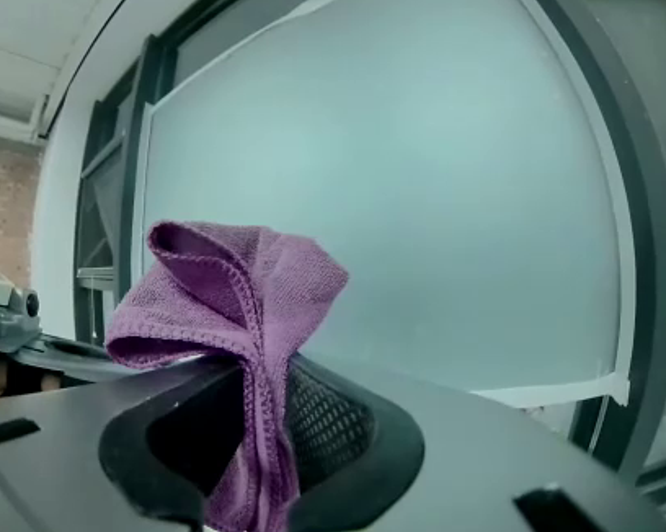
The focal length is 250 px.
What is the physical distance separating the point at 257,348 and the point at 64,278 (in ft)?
6.745

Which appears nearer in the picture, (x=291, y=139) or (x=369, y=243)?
(x=369, y=243)

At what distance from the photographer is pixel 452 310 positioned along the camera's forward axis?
1.719ft

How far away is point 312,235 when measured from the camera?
2.067 feet

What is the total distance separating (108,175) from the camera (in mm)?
1044

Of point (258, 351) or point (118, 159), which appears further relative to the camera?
point (118, 159)

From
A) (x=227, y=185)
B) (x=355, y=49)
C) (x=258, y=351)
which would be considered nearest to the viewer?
(x=258, y=351)

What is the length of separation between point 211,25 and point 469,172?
1465mm

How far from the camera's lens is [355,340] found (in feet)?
1.957

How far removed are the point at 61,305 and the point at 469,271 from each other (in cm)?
220.6

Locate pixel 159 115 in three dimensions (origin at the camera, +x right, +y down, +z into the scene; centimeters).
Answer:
(-85.1, -76.7, 89.7)

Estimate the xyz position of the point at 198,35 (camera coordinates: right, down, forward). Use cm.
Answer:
(-68.7, -131.1, 89.1)

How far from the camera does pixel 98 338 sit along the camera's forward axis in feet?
3.441

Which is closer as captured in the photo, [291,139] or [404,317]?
[404,317]

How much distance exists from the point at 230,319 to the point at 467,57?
0.744 m

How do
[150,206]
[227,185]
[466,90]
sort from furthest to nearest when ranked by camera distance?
[150,206], [227,185], [466,90]

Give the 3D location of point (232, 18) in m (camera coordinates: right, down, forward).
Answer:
(-0.424, -1.230, 0.797)

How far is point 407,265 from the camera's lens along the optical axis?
0.554 meters

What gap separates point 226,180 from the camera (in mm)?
730

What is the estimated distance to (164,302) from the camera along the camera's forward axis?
8.5 centimetres

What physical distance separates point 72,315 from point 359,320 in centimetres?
194.9

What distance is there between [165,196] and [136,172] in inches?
10.85

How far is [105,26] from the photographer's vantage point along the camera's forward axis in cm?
65.9
